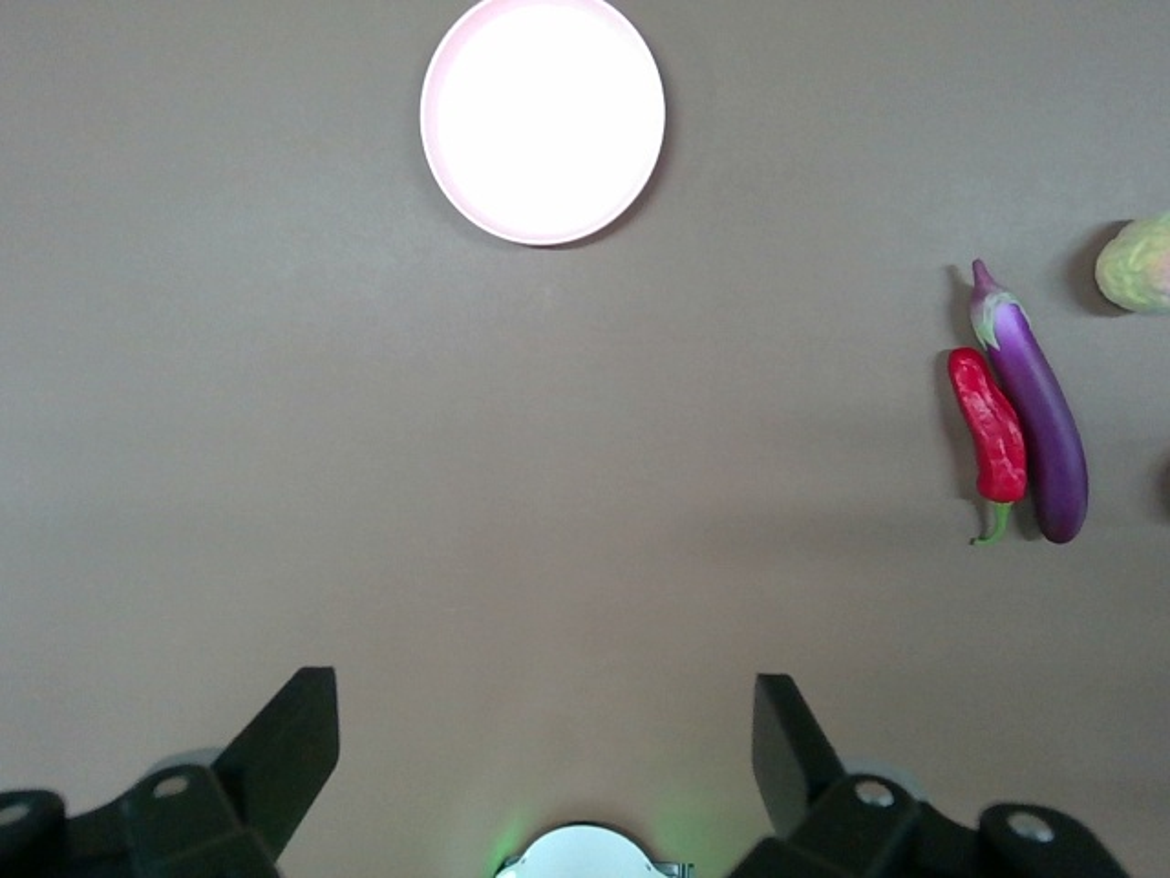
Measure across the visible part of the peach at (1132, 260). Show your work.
Real size ≈ 6.9 cm
Endpoints: (1132, 222), (1132, 311)
Apparent size = 311 - 222 = 89 px
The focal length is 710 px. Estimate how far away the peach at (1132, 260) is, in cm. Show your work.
Depth = focal length × real size / apparent size = 710 × 6.9 / 89 = 55.0 cm
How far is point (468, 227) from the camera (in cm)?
61.0
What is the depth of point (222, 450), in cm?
66.5
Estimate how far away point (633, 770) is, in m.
0.697
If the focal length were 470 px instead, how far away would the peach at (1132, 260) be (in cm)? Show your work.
Depth = focal length × real size / apparent size = 470 × 6.9 / 89 = 36.4 cm
